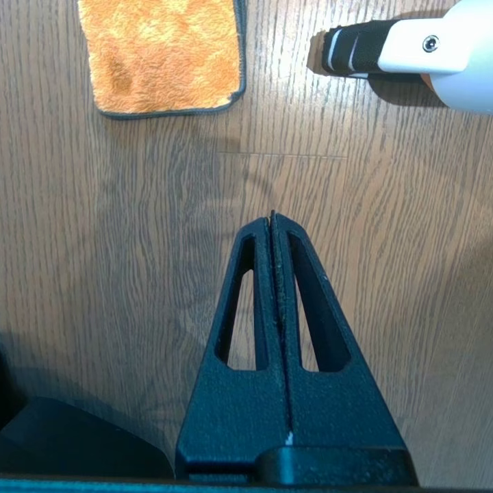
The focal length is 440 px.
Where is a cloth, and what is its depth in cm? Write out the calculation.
Pixel: (163, 54)
Edges: (88, 59), (244, 59)
Size in the image = 244 - 88 = 156 px
True size: about 14.1 cm
Distance from the camera = focal length * true size / size in the image = 440 * 14.1 / 156 = 39.8 cm
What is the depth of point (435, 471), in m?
0.581
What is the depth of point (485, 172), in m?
0.428
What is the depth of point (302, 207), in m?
0.445
